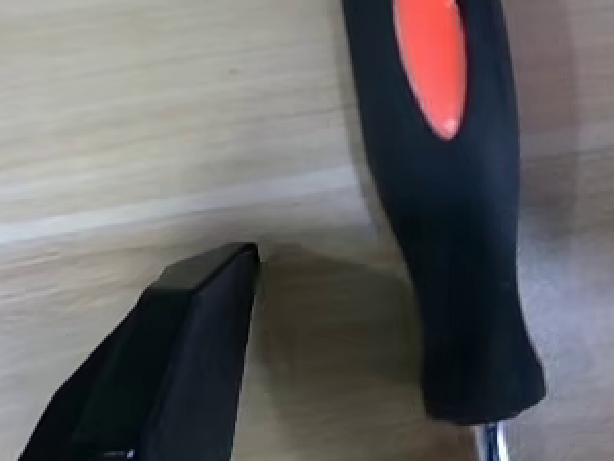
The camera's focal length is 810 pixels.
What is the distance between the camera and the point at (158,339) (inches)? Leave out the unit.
3.8
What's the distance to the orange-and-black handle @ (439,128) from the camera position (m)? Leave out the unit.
0.118
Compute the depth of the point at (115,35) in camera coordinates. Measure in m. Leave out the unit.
0.138
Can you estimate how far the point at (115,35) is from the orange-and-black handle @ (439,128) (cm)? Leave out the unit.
5.6
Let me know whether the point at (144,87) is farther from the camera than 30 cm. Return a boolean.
False
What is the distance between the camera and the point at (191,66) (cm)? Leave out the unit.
13.6
